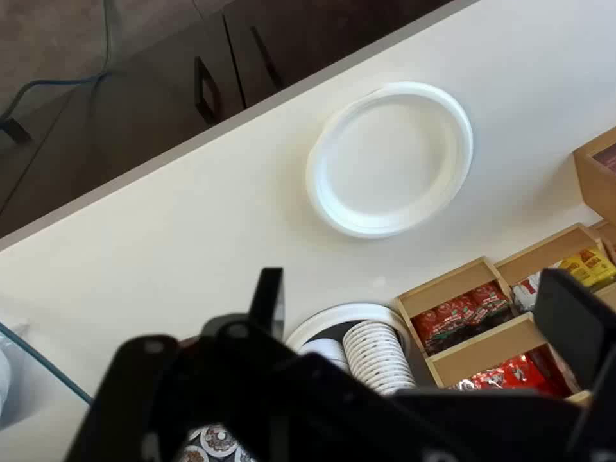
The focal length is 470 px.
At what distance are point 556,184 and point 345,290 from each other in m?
0.353

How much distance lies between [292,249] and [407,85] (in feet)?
0.879

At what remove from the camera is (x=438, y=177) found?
0.645 m

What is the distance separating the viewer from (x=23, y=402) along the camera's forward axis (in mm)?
737

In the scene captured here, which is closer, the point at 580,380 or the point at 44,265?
the point at 580,380

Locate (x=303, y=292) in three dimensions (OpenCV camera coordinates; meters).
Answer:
(-0.006, 0.094, 0.718)

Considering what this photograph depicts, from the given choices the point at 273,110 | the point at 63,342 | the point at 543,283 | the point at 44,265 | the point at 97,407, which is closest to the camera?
the point at 97,407

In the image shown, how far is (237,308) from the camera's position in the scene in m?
0.712

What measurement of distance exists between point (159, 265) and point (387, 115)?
36.0cm

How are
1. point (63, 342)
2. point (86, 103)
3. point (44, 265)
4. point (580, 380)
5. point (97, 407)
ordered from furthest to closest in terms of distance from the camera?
point (86, 103) > point (63, 342) > point (44, 265) > point (580, 380) > point (97, 407)

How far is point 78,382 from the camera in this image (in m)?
0.737

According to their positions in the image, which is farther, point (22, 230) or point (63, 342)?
point (63, 342)

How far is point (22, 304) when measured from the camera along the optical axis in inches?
24.98

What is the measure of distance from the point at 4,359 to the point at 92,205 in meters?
0.274

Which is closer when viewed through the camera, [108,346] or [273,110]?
[273,110]

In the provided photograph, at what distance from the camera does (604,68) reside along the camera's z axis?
59.4cm

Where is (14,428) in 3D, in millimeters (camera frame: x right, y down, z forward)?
(-472, 319, 770)

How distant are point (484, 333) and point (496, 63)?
36.0 cm

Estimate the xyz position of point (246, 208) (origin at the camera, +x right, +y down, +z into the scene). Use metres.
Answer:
(-0.081, -0.029, 0.618)

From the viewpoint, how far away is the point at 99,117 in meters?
1.072

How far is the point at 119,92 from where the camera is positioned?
3.690 ft

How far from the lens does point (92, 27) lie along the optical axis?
123.2 centimetres

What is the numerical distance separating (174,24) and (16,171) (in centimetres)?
55.2
